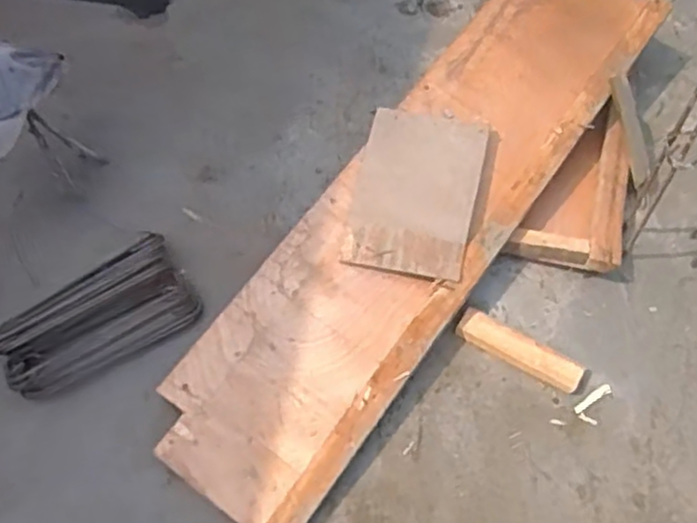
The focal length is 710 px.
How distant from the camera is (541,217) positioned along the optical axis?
168.4 centimetres

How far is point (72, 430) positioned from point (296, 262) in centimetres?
56.3

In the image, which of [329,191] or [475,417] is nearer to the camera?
[475,417]

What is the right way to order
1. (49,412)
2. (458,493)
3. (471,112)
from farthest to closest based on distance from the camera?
(471,112) > (49,412) > (458,493)

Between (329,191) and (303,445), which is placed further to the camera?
(329,191)

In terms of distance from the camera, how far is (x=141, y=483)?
55.91 inches

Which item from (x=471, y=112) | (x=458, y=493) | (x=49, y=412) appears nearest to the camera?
(x=458, y=493)

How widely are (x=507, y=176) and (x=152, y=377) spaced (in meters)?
0.899

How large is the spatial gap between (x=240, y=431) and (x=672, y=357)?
0.926 metres

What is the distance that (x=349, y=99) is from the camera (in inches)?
76.59

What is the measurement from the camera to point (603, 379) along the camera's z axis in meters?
1.490

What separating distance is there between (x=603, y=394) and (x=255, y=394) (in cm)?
72.4

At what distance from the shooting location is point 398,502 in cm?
138.8

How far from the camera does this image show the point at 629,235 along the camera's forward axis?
1630 millimetres

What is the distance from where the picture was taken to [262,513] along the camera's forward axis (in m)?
1.369

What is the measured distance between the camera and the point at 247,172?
1816mm

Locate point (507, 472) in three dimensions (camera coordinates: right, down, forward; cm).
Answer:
(31.8, 42.0, 140.8)

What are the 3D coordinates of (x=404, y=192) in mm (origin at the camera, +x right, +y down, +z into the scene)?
(127, -157, 1592)

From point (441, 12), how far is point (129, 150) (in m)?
1.006

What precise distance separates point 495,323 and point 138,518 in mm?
811

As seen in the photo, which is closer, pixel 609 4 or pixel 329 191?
pixel 329 191

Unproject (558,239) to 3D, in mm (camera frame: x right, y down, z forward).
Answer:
(481, -52, 1587)

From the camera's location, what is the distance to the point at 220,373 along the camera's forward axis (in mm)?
1499
